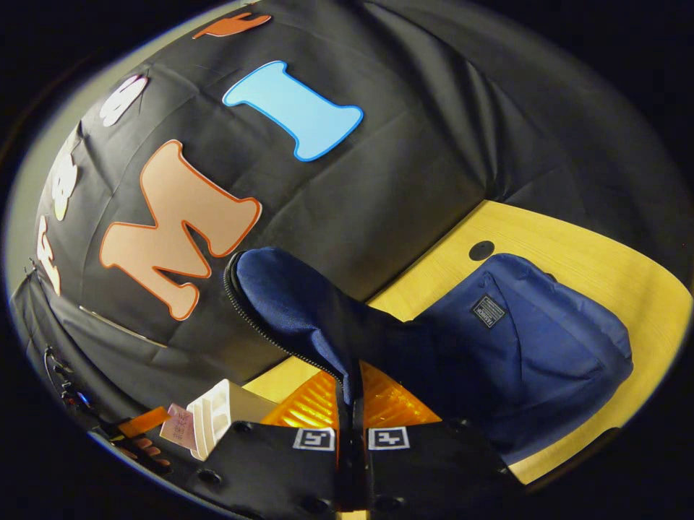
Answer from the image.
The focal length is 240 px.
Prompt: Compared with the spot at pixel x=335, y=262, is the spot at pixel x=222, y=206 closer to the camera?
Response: yes

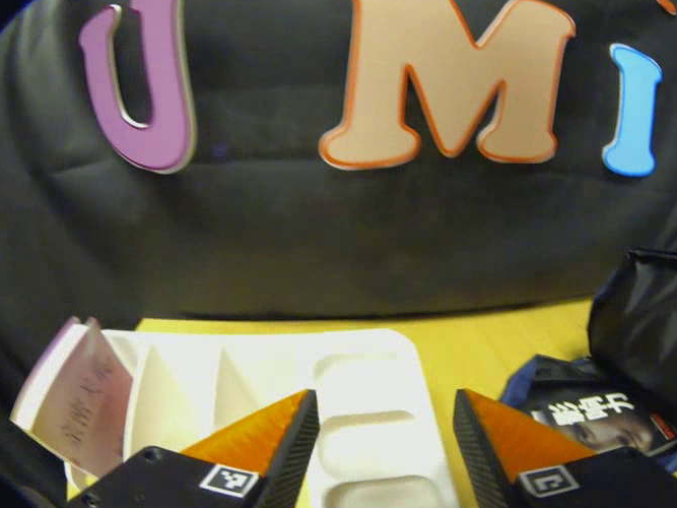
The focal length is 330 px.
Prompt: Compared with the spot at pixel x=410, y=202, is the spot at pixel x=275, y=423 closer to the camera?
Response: yes

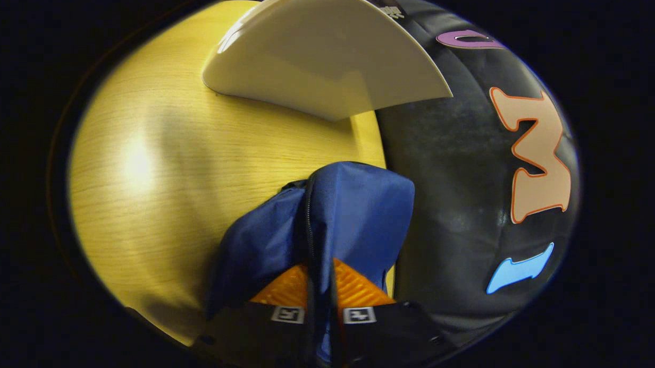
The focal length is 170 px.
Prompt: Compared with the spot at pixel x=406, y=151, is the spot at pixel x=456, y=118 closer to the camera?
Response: yes

